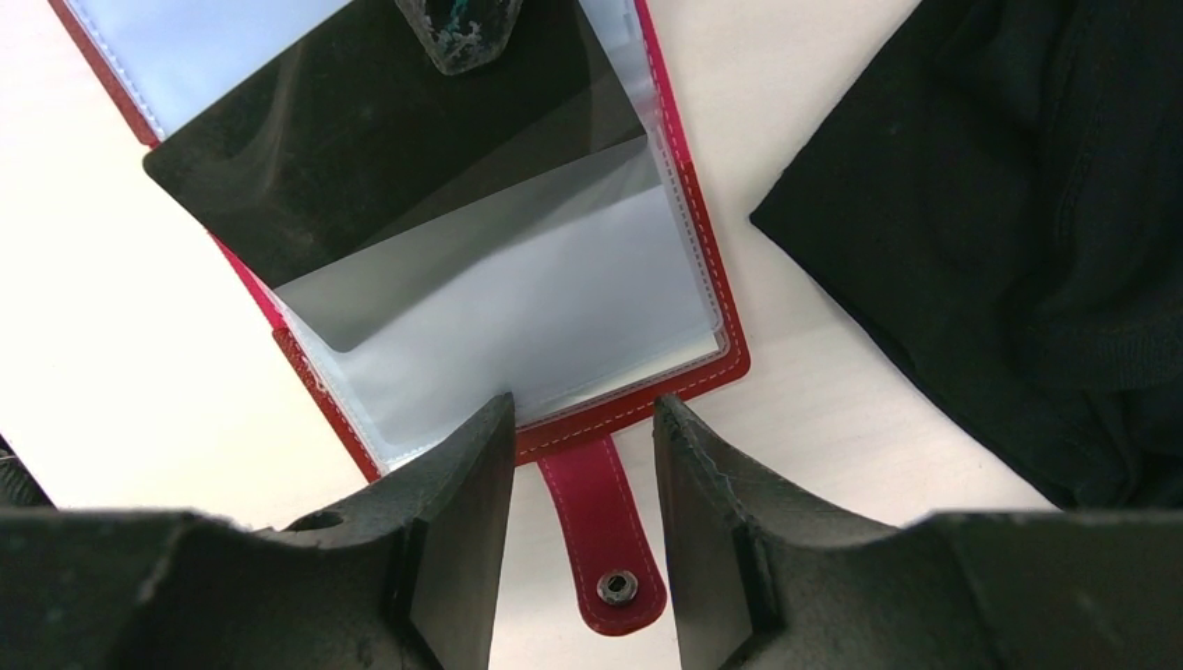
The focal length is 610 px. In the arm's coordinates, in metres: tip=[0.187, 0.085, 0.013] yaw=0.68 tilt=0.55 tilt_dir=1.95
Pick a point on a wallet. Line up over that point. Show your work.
Wallet: pixel (454, 217)
Spot straight below the gripper: (582, 404)
Error right in the picture ≈ -0.027 m
Error up in the picture ≈ 0.048 m
Picture right, in the arm's axes = (cos(yaw), sin(yaw)) = (cos(0.68), sin(0.68)) = (0.778, 0.629)
Picture up, in the arm's axes = (-sin(yaw), cos(yaw)) = (-0.629, 0.778)
Move = error right × picture right + error up × picture up = -0.027 × (0.778, 0.629) + 0.048 × (-0.629, 0.778) = (-0.051, 0.020) m
Target = tip + move = (0.187, 0.085) + (-0.051, 0.020) = (0.136, 0.105) m
Distance to move = √((-0.051)² + 0.020²) = 0.055 m
Already lined up (within 0.02 m)? 0.055 ≥ 0.02, so no
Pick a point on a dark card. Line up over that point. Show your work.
Dark card: pixel (355, 143)
Spot straight below the gripper: (582, 404)
Error right in the picture ≈ -0.044 m
Error up in the picture ≈ 0.063 m
Picture right, in the arm's axes = (cos(yaw), sin(yaw)) = (cos(0.68), sin(0.68)) = (0.778, 0.629)
Picture up, in the arm's axes = (-sin(yaw), cos(yaw)) = (-0.629, 0.778)
Move = error right × picture right + error up × picture up = -0.044 × (0.778, 0.629) + 0.063 × (-0.629, 0.778) = (-0.074, 0.021) m
Target = tip + move = (0.187, 0.085) + (-0.074, 0.021) = (0.113, 0.106) m
Distance to move = √((-0.074)² + 0.021²) = 0.077 m
Already lined up (within 0.02 m)? 0.077 ≥ 0.02, so no
